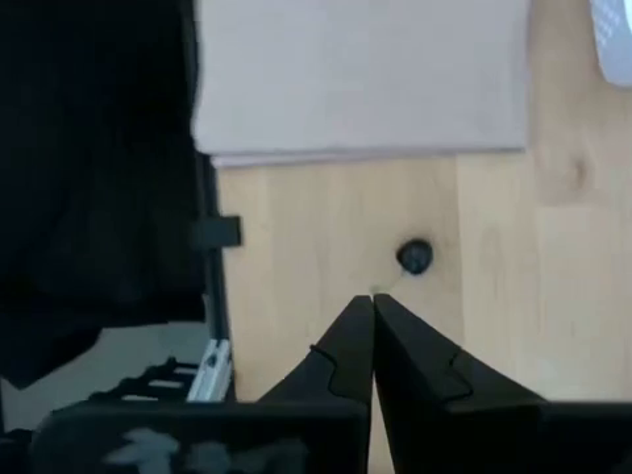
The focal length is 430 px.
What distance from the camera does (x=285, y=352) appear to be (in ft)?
1.092

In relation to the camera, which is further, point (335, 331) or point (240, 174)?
point (240, 174)

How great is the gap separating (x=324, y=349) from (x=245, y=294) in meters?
0.274

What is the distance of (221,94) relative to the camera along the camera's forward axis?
32.3 cm

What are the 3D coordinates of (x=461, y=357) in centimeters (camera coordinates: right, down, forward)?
(2.4, 2.0, 6.9)

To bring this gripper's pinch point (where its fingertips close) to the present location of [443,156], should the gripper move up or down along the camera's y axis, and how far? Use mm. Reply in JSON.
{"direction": "up", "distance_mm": 72}

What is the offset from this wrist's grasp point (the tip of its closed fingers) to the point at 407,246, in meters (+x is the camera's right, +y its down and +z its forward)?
(0.047, -0.013, 0.174)

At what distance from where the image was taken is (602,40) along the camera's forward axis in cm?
21.5

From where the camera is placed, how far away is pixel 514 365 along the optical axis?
0.274m

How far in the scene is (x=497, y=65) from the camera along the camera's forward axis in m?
0.257

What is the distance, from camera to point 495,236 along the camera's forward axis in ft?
0.888

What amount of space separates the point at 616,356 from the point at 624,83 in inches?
6.30

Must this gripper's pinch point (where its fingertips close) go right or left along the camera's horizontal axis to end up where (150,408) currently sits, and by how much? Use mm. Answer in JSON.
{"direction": "left", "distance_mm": 27}

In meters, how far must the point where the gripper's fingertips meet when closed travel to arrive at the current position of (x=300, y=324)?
0.224

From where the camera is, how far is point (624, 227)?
0.245 meters

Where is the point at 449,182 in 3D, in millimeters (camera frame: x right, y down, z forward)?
(88, -36, 278)

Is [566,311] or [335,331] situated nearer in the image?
[335,331]

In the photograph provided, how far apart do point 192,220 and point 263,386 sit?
14.6 centimetres

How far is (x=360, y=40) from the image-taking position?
11.23 inches

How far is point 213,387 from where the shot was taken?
0.338 metres

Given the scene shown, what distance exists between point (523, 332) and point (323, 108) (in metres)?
0.201

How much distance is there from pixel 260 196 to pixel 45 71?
0.759 feet

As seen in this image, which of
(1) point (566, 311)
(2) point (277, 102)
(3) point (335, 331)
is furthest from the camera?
(2) point (277, 102)

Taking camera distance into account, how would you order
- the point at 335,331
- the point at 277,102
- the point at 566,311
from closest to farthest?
the point at 335,331 < the point at 566,311 < the point at 277,102

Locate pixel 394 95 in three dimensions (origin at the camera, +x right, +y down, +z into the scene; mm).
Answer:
(52, -94, 281)

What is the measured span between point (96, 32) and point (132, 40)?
0.030 meters
